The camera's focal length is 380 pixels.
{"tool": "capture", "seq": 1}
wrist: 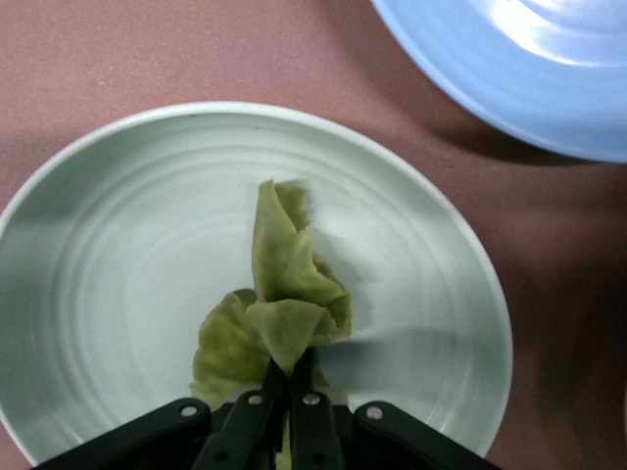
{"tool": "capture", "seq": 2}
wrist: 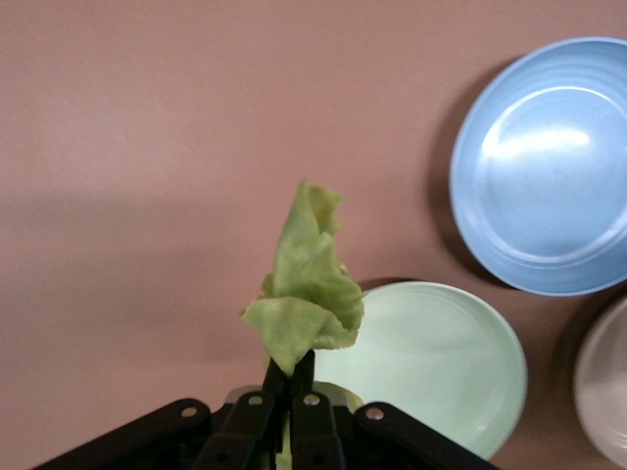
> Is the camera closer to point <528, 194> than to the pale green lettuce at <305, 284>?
no
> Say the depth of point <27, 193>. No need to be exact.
around 31 cm
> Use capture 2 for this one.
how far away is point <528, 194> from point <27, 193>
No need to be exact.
around 41 cm
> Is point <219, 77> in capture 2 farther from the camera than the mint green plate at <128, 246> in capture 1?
yes
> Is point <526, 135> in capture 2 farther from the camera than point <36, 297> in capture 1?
yes
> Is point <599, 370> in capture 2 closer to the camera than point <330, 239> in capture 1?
no
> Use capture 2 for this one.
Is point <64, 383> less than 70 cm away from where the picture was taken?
yes
